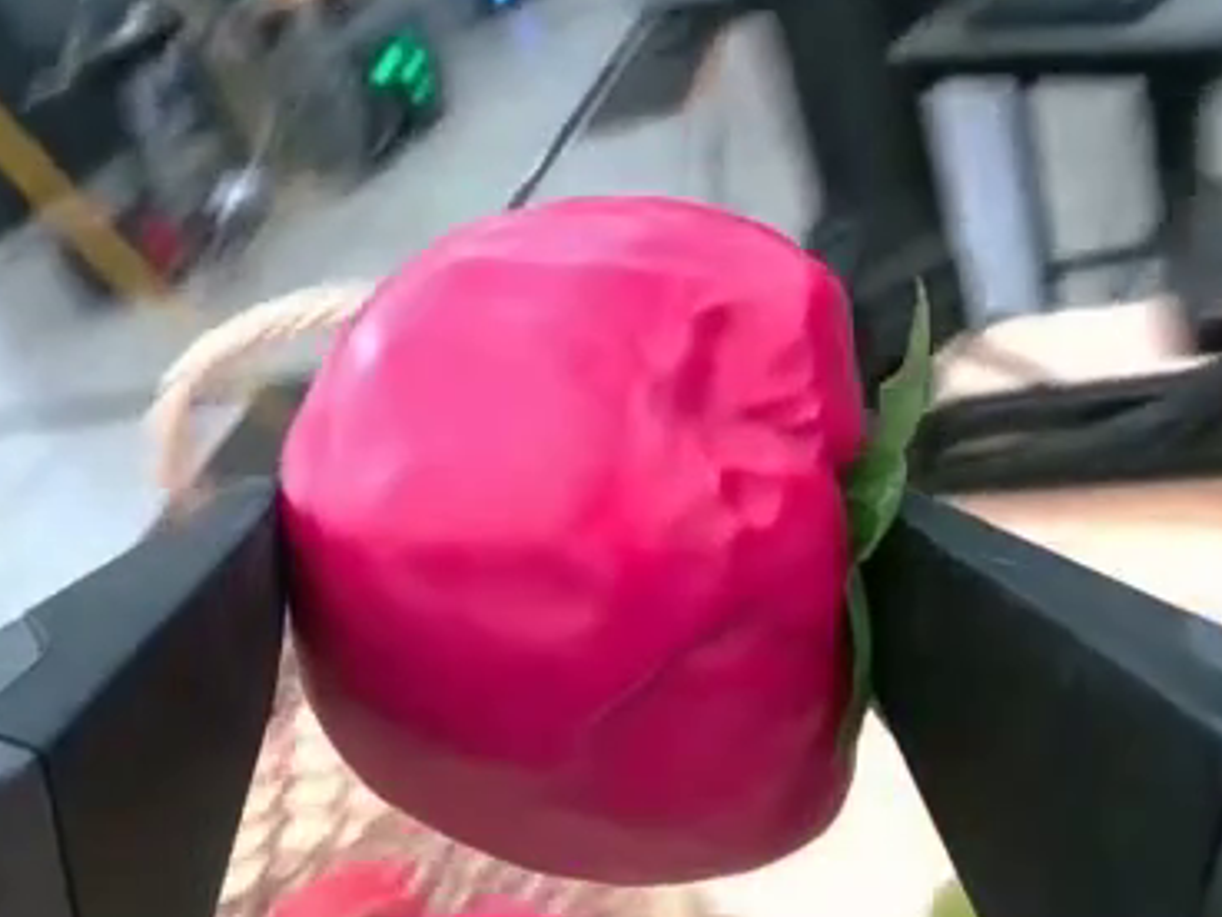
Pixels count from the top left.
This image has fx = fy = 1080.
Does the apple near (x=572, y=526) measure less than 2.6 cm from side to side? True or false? False
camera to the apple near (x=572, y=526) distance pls The camera is 0.088 m from the apple near (x=572, y=526).
